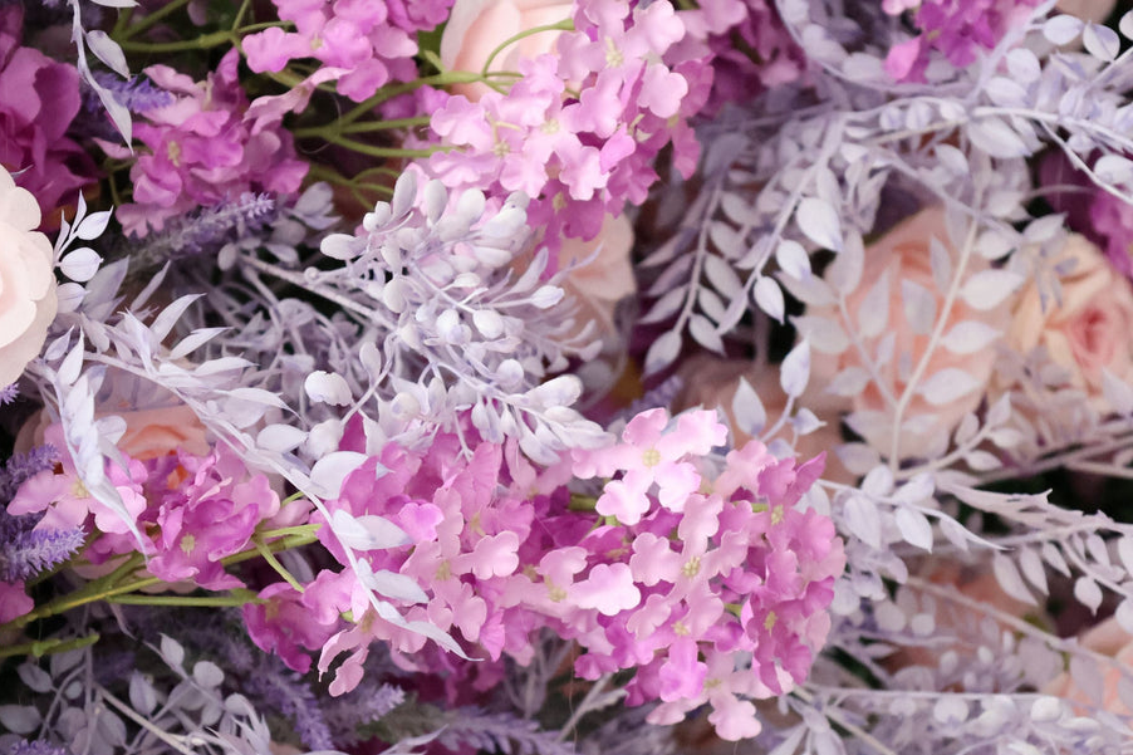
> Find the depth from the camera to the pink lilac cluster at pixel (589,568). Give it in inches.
22.1 in.
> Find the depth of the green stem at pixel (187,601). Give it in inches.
21.6 in.
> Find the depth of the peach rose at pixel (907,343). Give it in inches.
28.6 in.
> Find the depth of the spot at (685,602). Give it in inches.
21.4 in.
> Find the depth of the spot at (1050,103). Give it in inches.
25.4 in.
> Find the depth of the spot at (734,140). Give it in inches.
28.1 in.
